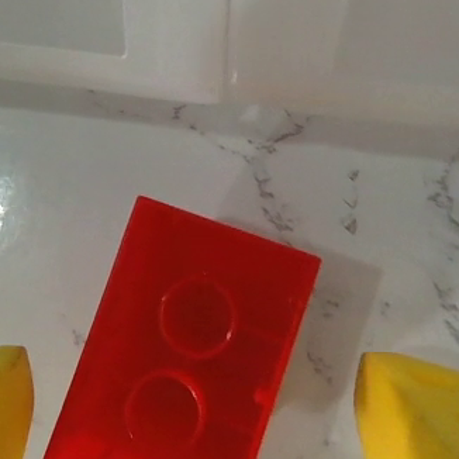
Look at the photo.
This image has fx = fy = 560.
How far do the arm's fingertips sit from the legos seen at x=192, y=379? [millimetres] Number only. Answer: 4
